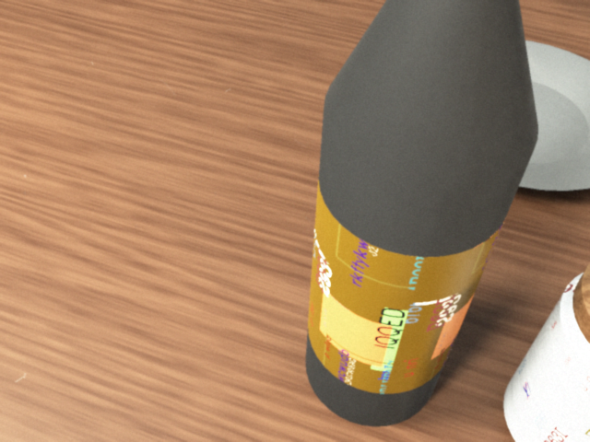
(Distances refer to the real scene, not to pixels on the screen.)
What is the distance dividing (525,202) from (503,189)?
0.260 meters

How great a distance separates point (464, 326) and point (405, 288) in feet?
0.518

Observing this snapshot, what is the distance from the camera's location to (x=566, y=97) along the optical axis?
1.733ft

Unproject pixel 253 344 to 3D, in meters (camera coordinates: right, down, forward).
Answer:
(-0.025, 0.073, 0.372)

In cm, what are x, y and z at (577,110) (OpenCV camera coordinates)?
(23.2, -9.0, 51.7)

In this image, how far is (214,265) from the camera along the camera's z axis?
0.410 metres

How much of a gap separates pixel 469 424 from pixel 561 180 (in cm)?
20.0

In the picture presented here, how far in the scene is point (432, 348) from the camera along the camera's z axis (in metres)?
0.285

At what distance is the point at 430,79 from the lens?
187mm

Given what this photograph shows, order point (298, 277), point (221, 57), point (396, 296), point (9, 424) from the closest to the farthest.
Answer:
point (396, 296)
point (9, 424)
point (298, 277)
point (221, 57)

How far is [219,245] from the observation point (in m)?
0.421

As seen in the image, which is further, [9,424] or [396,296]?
[9,424]

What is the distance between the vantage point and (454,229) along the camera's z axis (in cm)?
21.7

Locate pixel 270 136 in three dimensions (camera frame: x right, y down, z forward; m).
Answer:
(-0.019, -0.066, 0.493)

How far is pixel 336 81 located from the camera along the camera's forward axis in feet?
0.726

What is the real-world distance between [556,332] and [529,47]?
1.165ft

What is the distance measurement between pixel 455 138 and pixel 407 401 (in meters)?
0.175

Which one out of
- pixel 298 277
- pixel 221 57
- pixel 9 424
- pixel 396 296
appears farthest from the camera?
pixel 221 57

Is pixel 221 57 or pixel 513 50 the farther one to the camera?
pixel 221 57

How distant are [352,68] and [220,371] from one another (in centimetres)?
21.3

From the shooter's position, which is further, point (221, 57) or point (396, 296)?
point (221, 57)

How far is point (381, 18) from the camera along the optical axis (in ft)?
0.647

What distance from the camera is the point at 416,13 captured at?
18.3 cm
